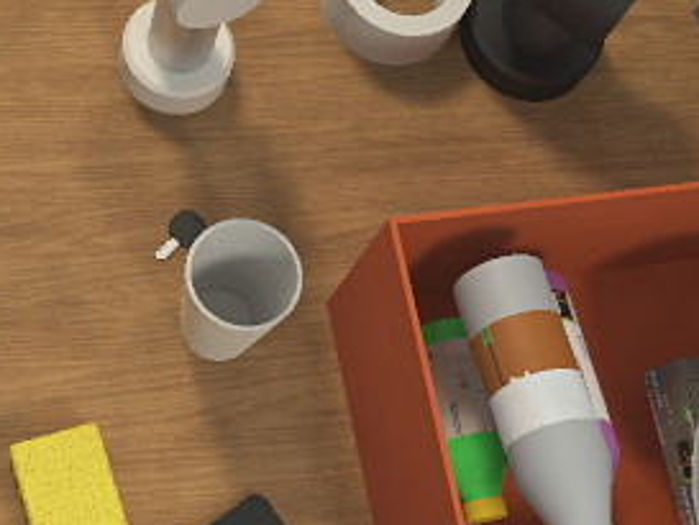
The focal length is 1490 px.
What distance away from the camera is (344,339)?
1058 millimetres

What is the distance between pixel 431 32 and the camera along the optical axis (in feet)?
3.719

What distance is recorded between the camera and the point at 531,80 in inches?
45.59

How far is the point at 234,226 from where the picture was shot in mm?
980

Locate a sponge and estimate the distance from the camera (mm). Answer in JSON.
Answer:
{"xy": [70, 503], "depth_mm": 965}

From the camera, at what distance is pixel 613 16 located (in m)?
1.070

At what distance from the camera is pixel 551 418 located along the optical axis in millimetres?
903

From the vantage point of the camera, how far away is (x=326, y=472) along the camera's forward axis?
3.438ft

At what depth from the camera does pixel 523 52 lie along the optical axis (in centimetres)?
116.3
